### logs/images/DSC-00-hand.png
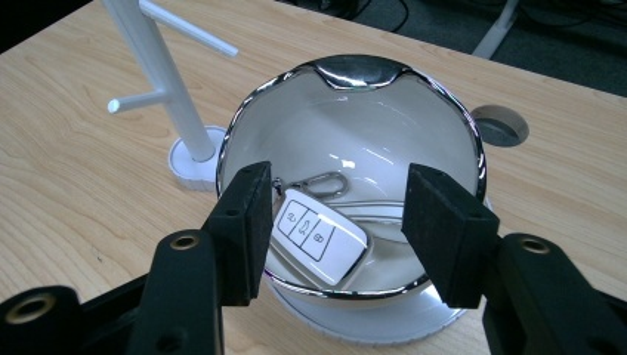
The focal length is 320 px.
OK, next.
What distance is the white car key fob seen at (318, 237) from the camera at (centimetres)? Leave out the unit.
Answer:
18
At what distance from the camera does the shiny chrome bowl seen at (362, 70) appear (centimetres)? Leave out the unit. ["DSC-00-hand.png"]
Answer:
15
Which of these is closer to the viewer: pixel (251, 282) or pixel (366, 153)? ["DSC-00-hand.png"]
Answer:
pixel (251, 282)
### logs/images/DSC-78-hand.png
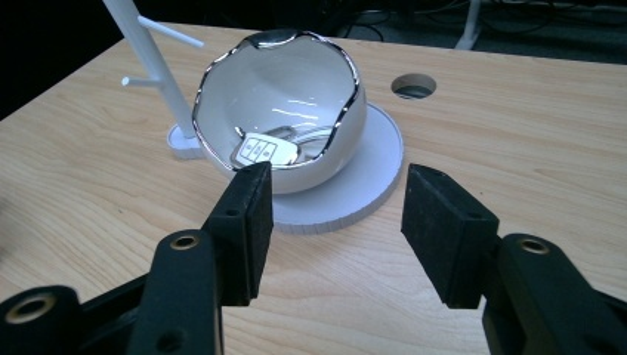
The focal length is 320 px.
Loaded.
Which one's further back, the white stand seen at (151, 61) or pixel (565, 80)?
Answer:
pixel (565, 80)
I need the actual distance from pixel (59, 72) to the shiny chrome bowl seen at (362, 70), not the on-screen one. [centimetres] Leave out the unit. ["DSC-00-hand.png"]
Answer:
39
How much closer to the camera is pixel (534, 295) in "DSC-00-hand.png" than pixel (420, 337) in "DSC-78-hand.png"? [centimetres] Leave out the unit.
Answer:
15
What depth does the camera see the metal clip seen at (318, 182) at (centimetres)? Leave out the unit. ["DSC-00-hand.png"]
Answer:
22
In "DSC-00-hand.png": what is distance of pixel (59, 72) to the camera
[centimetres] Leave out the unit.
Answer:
37
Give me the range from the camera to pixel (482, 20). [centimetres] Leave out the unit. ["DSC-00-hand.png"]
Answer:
145
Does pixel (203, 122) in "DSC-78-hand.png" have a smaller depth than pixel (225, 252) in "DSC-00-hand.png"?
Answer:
No.
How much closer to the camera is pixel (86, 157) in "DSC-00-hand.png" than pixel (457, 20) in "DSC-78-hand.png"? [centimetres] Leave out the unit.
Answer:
139
